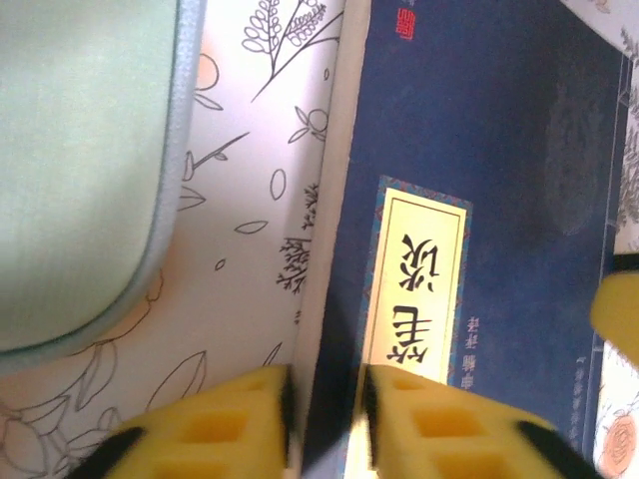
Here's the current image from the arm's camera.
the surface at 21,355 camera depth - 6.9 centimetres
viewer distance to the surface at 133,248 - 7.7 centimetres
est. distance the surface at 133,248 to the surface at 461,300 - 8.6 centimetres
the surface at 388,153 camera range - 9.7 centimetres
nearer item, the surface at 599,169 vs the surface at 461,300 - the surface at 461,300
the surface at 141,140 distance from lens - 7.8 centimetres
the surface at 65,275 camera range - 7.1 centimetres
